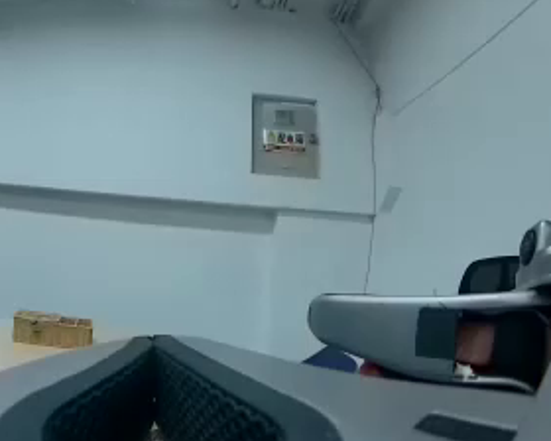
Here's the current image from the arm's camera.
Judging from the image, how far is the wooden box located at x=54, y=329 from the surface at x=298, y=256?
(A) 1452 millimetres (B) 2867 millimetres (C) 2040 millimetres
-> A
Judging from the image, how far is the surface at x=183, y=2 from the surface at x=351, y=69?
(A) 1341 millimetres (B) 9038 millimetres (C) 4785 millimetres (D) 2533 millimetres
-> A
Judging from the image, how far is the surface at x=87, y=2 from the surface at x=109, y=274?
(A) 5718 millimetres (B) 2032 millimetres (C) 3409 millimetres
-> B
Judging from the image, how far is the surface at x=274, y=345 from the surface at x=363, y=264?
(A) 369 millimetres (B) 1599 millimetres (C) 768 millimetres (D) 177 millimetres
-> C
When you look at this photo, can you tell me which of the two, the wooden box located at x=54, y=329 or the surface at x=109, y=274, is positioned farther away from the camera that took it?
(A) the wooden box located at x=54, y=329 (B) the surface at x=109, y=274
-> B
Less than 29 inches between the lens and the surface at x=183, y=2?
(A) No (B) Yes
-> A
